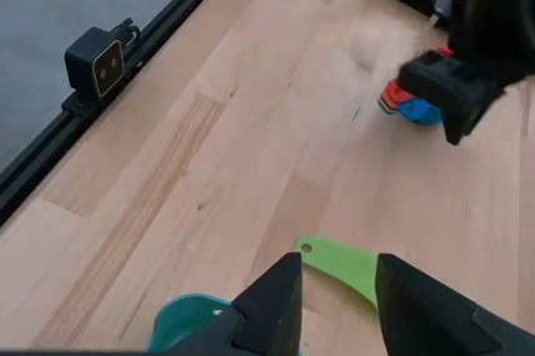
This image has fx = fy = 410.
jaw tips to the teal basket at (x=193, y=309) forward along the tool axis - 6 in
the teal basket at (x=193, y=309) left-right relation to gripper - left
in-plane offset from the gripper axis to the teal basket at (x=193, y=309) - left: 3 in; down: 5 in
